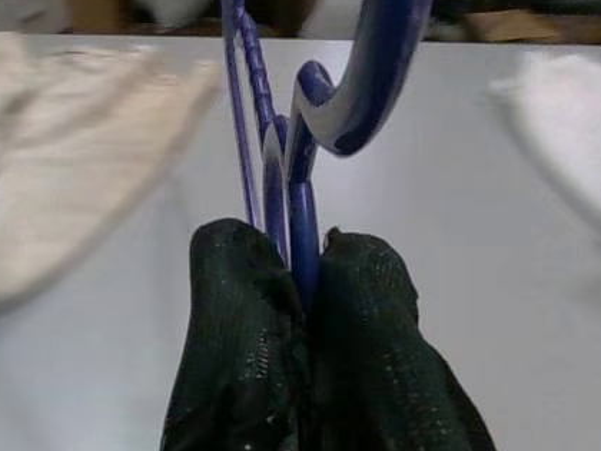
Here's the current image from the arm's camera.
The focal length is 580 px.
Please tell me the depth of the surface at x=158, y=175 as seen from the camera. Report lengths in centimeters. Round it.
Roughly 42 cm.
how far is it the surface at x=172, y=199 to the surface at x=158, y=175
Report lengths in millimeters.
Roughly 40 mm.
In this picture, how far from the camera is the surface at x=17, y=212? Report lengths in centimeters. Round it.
Roughly 35 cm.
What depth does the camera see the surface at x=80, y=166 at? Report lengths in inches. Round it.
Roughly 16 in.
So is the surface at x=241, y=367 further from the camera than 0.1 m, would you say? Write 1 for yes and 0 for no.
0
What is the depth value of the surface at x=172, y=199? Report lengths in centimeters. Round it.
Roughly 39 cm.
